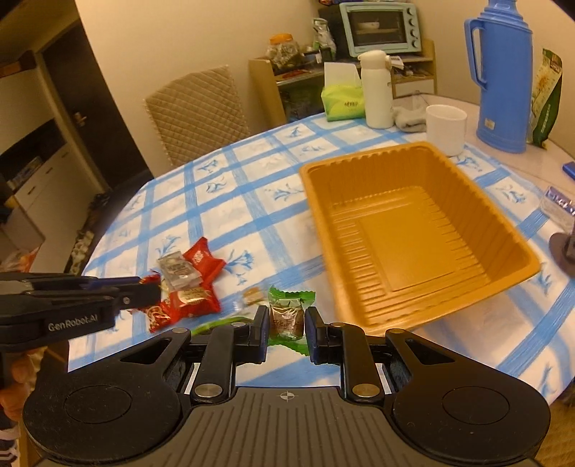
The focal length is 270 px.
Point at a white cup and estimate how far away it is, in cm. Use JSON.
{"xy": [445, 126], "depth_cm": 38.5}
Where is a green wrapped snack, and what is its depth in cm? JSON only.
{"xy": [289, 312], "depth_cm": 13.0}
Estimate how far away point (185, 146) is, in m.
1.163
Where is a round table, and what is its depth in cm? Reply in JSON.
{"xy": [251, 172], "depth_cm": 54.0}
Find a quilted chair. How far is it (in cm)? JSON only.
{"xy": [197, 115], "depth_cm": 110.4}
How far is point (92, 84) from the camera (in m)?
1.917
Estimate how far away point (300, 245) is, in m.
0.364
